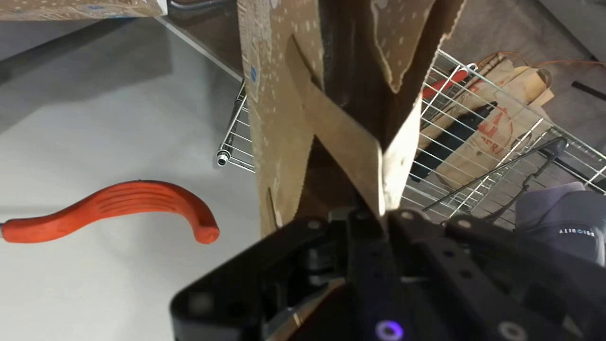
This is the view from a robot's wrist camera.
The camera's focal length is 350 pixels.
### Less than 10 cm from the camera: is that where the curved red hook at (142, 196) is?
No.

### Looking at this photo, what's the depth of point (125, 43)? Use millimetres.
1089 mm.

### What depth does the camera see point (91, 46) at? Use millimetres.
945 mm.

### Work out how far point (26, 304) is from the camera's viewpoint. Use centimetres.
43.2 cm.

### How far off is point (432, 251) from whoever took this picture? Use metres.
0.100 m.

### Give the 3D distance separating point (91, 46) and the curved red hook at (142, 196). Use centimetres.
92.7 cm.

